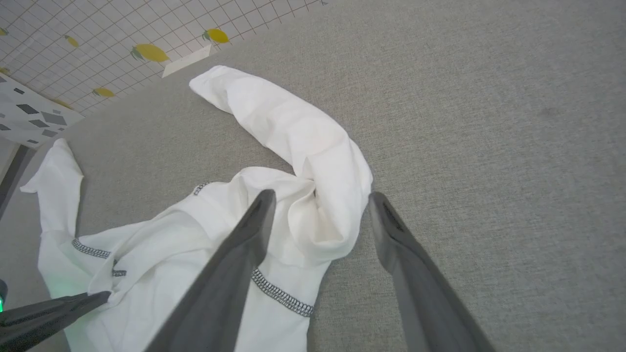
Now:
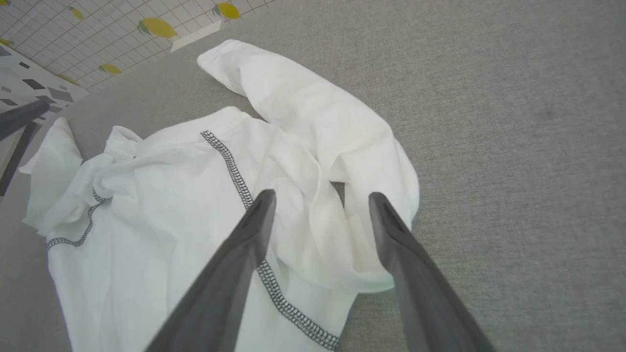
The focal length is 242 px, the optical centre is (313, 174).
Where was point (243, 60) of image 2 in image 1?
[229, 83]
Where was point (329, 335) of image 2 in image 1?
[305, 305]
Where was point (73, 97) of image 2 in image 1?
[66, 120]
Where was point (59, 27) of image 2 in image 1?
[55, 54]
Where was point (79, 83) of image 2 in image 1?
[73, 107]
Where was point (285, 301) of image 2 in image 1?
[269, 283]
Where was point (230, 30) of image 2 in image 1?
[218, 56]
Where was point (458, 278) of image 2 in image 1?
hidden
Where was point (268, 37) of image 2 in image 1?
[251, 62]
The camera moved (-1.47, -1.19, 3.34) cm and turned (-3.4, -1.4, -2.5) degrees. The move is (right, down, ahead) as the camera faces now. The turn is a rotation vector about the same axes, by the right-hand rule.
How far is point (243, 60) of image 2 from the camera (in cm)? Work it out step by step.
In image 1: (229, 83)
Lens distortion: small
Corrected for the turn = (229, 83) rotated by (3.4, 1.4, 2.5) degrees = (238, 63)
Shift in x = 238 - 243 = -5 px, too small to triangulate
Depth ≈ 22.2 cm
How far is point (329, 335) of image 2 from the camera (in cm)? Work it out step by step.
In image 1: (305, 305)
Lens distortion: small
Corrected for the turn = (305, 305) rotated by (3.4, 1.4, 2.5) degrees = (306, 287)
Shift in y = 287 - 335 = -48 px
Pixels from centre = 287 - 174 = 113 px
Depth = (focal length * move down - pixels from centre * move ahead) / shift = (242 * (-1.19) - 113 * 3.34) / (-48) = (-287.98 - 377.42) / (-48) = -665.4 / (-48) = 13.9 cm
